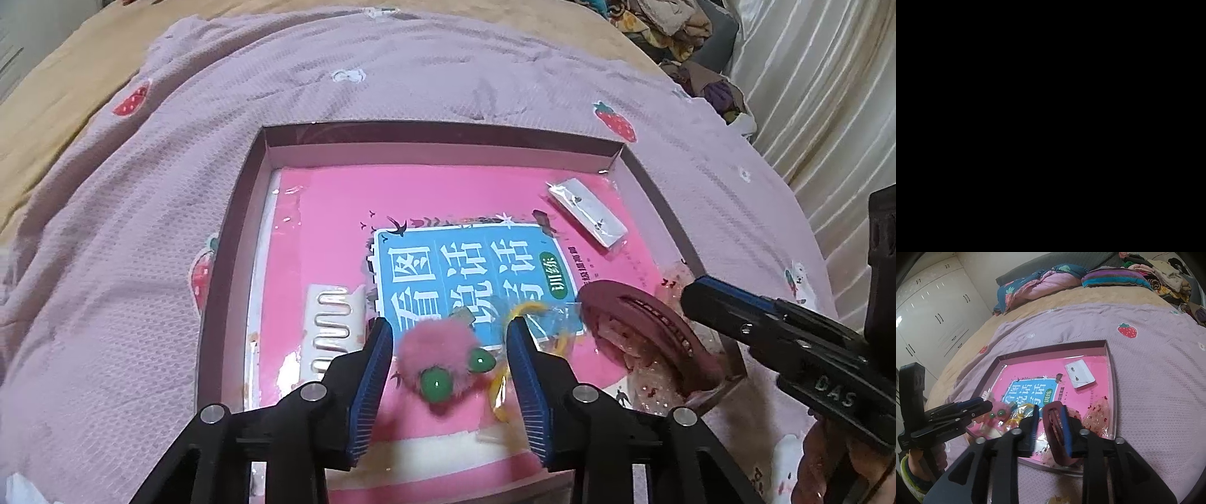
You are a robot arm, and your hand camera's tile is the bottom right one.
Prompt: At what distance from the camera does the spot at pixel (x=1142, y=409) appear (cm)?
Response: 13.6 cm

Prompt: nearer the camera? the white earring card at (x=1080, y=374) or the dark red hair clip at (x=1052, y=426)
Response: The dark red hair clip

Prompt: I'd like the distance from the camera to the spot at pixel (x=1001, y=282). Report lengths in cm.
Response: 150.4 cm

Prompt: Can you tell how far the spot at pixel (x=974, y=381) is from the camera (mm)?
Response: 363 mm

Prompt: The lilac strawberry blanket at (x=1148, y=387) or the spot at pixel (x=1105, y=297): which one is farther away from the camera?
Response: The spot at pixel (x=1105, y=297)

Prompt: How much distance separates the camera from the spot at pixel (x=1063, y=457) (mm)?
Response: 107 mm

